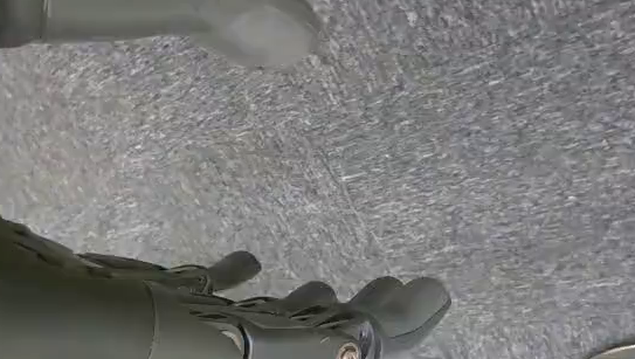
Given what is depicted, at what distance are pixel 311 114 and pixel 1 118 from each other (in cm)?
79.7

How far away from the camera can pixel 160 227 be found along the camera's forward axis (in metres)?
1.16

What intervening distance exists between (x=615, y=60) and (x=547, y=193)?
213 mm

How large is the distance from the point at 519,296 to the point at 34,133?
1072 mm

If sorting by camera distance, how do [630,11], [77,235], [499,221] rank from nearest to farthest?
[630,11] < [499,221] < [77,235]

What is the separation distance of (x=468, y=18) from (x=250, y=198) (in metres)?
0.53

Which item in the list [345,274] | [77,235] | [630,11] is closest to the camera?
[630,11]

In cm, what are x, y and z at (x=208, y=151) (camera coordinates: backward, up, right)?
(-95.9, 5.4, -20.7)

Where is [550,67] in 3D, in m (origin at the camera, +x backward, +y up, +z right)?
(-0.643, 0.143, 0.296)

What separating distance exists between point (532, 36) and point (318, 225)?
1.634 ft

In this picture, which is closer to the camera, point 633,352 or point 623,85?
point 623,85

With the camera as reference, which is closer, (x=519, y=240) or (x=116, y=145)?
(x=519, y=240)

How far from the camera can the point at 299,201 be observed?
37.10 inches

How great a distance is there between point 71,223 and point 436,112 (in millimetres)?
1006

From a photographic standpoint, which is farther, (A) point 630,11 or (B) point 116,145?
(B) point 116,145

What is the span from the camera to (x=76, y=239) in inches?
52.58

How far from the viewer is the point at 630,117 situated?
0.64 m

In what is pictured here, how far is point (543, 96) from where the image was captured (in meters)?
0.67

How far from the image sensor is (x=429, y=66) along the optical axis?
0.70 m

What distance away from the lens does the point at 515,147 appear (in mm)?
723

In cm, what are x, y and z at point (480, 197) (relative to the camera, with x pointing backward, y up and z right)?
(-79.0, -2.7, 25.2)

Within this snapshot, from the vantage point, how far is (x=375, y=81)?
2.442 feet

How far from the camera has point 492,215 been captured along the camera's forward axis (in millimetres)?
801
